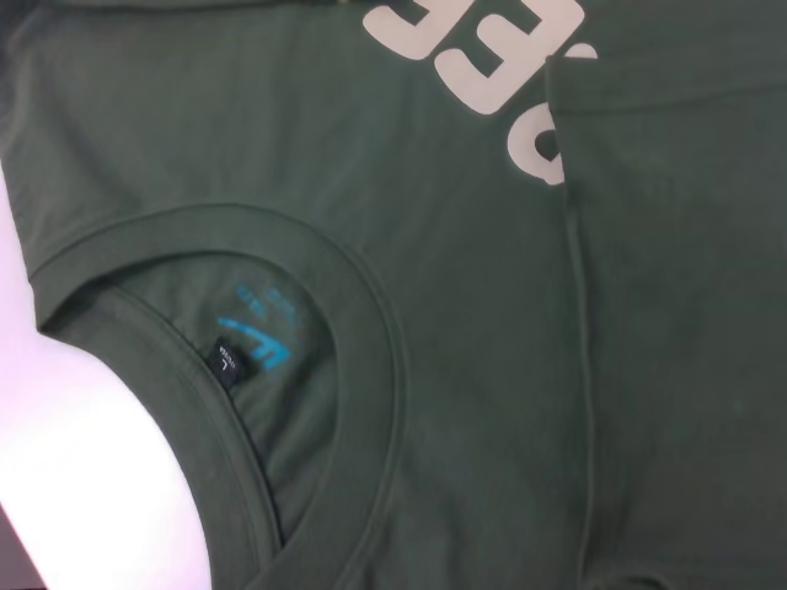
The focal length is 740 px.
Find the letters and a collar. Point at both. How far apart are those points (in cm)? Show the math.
Letters: at (492, 49), depth ≈ 29.5 cm
Collar: at (358, 309), depth ≈ 27.8 cm
Offset across the image ≈ 11.5 cm
Depth offset = 29.5 - 27.8 = 1.7 cm
Straight-line distance = sqrt(offset across the image^2 + depth offset^2) = sqrt(11.5^2 + 1.7^2) = 11.6 cm
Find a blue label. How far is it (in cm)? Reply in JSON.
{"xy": [277, 354], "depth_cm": 28.3}
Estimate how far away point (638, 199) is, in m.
0.258
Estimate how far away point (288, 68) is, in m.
0.324
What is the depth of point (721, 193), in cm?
25.0
